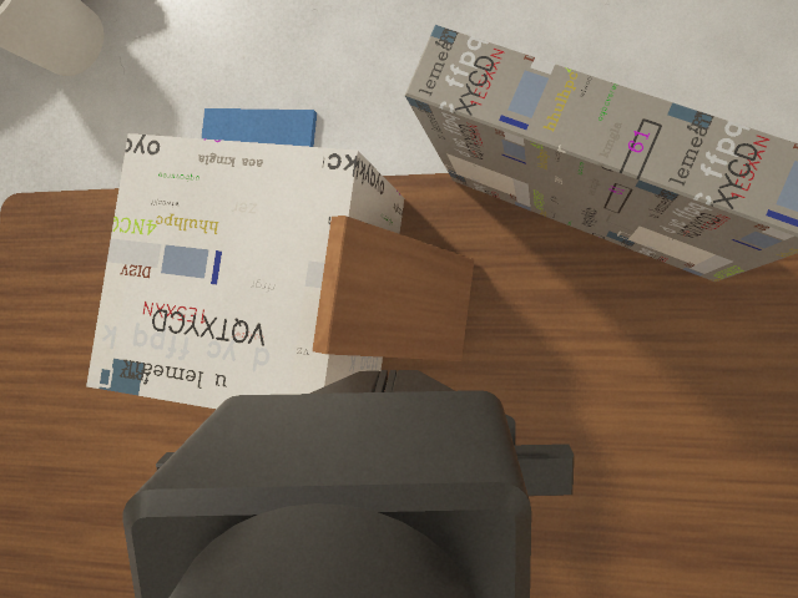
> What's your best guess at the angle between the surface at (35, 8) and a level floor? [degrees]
88
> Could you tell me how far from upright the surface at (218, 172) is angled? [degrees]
90
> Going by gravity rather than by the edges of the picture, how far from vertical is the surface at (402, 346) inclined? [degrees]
25
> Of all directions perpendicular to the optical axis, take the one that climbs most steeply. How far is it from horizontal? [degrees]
16
